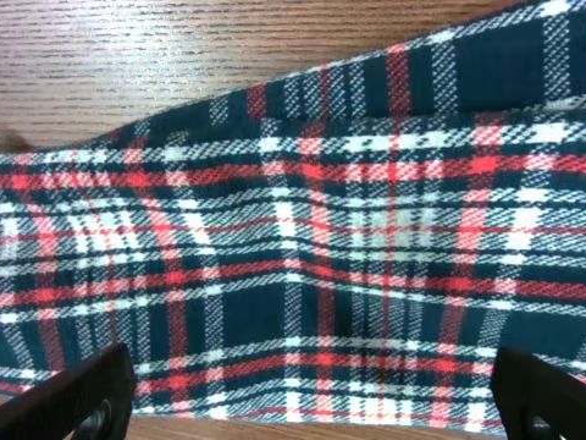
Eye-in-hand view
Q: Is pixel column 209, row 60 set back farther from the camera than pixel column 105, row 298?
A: No
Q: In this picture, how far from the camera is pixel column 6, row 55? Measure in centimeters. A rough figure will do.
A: 15 cm
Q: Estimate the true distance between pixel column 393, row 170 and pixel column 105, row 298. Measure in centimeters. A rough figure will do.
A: 12 cm
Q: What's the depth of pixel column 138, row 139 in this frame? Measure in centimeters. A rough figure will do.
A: 14 cm
